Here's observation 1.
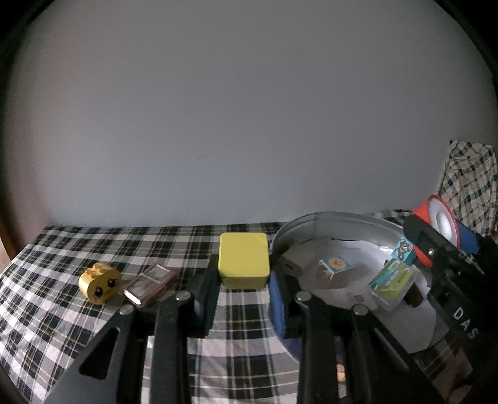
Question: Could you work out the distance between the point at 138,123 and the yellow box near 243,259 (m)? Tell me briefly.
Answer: Approximately 0.337 meters.

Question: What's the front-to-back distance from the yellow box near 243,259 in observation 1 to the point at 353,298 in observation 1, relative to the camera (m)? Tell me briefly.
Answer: About 0.066 meters.

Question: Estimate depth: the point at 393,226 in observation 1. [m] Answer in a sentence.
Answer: Its depth is about 0.254 meters.

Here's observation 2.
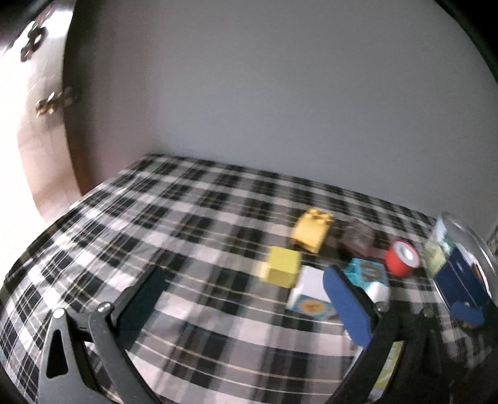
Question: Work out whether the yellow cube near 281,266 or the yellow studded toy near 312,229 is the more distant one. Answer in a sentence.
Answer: The yellow studded toy, it's more distant.

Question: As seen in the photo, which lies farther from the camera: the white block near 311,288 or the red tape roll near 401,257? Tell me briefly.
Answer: The red tape roll, I'd say.

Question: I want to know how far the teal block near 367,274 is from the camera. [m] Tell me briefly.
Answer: Estimated at 0.152 meters.

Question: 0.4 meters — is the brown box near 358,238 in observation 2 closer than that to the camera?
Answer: Yes

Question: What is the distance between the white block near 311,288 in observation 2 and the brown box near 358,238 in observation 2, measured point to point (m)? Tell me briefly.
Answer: Best guess: 0.127 meters.

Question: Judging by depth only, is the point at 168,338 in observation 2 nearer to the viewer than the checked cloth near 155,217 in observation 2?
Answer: Yes

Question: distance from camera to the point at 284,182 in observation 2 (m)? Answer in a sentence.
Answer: The point at 284,182 in observation 2 sits about 0.362 meters away.

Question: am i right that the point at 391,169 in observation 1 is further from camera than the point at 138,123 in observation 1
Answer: Yes

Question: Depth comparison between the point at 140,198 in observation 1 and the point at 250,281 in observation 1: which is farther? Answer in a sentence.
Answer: The point at 140,198 in observation 1 is the more distant one.

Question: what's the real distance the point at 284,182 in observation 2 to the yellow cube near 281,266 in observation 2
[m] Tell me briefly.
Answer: 0.227 meters

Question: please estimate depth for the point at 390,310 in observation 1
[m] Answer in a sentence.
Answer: Its depth is about 0.155 meters.

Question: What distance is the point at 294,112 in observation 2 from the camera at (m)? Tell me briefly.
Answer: Approximately 0.322 meters.

